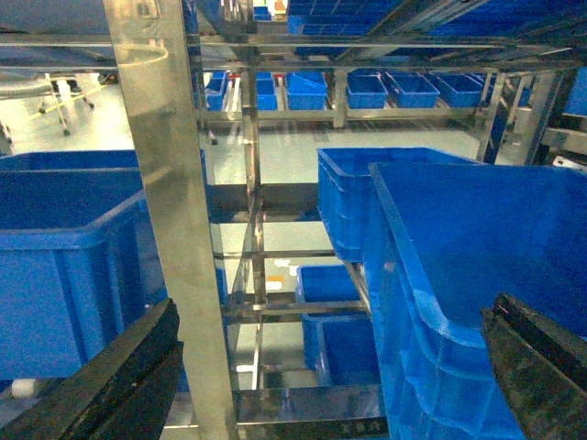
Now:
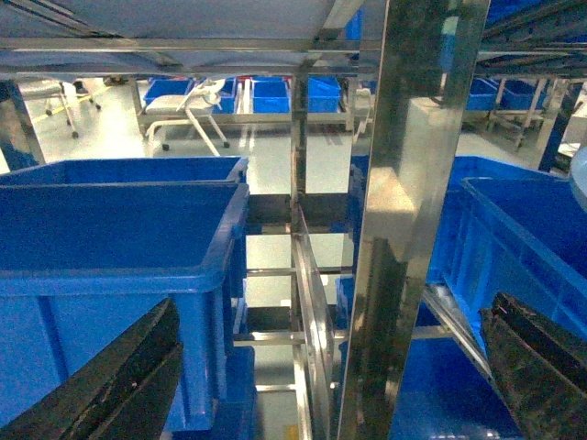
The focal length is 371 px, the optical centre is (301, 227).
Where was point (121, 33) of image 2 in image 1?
[23, 29]
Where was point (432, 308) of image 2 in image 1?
[356, 285]
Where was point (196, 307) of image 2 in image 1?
[84, 263]
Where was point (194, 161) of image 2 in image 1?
hidden
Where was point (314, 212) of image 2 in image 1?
[272, 201]
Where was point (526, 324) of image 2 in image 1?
on the gripper
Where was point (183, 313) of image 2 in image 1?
[74, 269]
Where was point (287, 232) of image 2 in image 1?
[246, 220]
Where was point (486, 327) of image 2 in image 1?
on the gripper
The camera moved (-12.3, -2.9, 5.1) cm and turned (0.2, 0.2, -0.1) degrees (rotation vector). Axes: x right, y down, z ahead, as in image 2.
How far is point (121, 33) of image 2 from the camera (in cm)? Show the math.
Match in image 1: (23, 29)
Lens distortion: small
Without the rotation = (23, 29) rotated by (-0.2, -0.2, 0.1) degrees = (22, 30)
Shift in x = 22 − 121 = -99 px
Pixels from centre = 22 − 301 = -279 px
Depth = (focal length × move right − pixels from centre × move ahead) ÷ shift = (371 × (-12.3) − (-279) × 5.1) ÷ (-99) = (-4563.3 − (-1422.9)) ÷ (-99) = -3140.4 ÷ (-99) = 31.7 cm
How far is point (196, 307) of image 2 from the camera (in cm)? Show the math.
Match in image 1: (84, 263)
Lens distortion: small
Without the rotation = (84, 263) rotated by (-0.2, -0.2, 0.1) degrees = (82, 264)
Shift in x = 82 − 196 = -114 px
Pixels from centre = 82 − 301 = -219 px
Depth = (focal length × move right − pixels from centre × move ahead) ÷ shift = (371 × (-12.3) − (-219) × 5.1) ÷ (-114) = (-4563.3 − (-1116.9)) ÷ (-114) = -3446.4 ÷ (-114) = 30.2 cm
